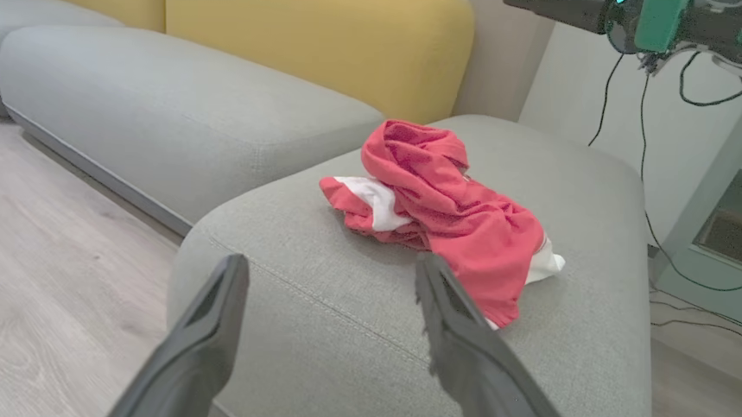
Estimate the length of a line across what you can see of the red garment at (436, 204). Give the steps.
Actual size ≈ 19.8 cm
Edge pixels: (362, 155), (530, 265)
Apparent size = √((530 − 362)² + (265 − 155)²) = 201 px
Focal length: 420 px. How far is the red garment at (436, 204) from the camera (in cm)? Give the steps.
Depth = focal length × actual size / apparent size = 420 × 19.8 / 201 = 41.4 cm
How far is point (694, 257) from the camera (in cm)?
119.9
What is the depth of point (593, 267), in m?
0.543
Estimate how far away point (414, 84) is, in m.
1.174
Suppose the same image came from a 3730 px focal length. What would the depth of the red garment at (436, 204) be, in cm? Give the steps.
Depth = focal length × actual size / apparent size = 3730 × 19.8 / 201 = 367.4 cm
